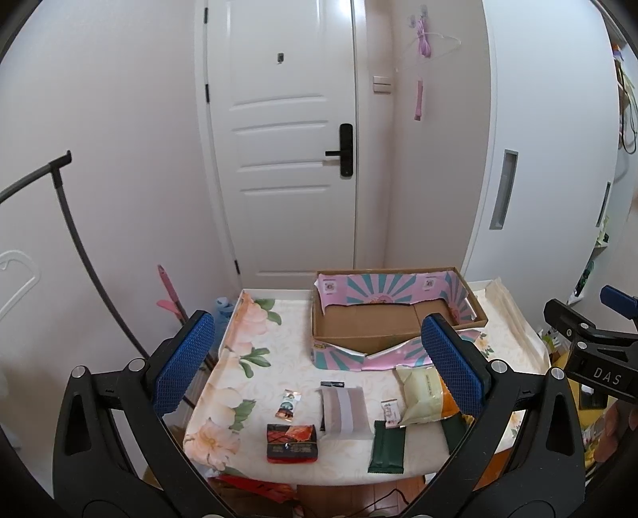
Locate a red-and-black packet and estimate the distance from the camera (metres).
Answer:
(292,443), 0.273 metres

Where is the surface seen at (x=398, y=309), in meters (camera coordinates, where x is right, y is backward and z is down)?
(0.178, -0.522, 0.150)

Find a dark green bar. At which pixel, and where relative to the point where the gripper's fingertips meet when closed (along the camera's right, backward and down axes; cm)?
(387, 448), offset (10.2, -13.0, 27.2)

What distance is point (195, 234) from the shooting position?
1.134 metres

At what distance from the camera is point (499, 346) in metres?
0.394

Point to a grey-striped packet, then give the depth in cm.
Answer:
[344,411], 29.8 cm

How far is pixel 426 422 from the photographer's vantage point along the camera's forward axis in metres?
0.293

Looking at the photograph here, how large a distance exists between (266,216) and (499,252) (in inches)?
45.32

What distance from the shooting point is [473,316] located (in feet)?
1.270

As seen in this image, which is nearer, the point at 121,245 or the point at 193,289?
the point at 121,245

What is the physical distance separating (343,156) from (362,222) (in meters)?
0.392

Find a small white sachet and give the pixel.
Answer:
[390,414]

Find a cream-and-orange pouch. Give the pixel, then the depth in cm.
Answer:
[425,397], 29.4 cm

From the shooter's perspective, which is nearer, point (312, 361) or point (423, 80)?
point (312, 361)

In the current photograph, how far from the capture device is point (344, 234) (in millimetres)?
1402

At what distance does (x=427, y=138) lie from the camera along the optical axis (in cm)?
70.6

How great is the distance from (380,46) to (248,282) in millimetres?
1615

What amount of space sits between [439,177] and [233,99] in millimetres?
1017

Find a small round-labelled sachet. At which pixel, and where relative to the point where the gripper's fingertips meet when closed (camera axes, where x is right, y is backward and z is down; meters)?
(288, 405), offset (-0.052, -0.216, 0.237)

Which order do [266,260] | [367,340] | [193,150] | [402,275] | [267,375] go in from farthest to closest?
[266,260], [193,150], [402,275], [267,375], [367,340]

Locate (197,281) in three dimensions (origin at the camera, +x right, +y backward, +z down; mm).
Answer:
(-630, -1152, 195)

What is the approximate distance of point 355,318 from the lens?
51.0cm

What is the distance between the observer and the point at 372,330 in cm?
48.3
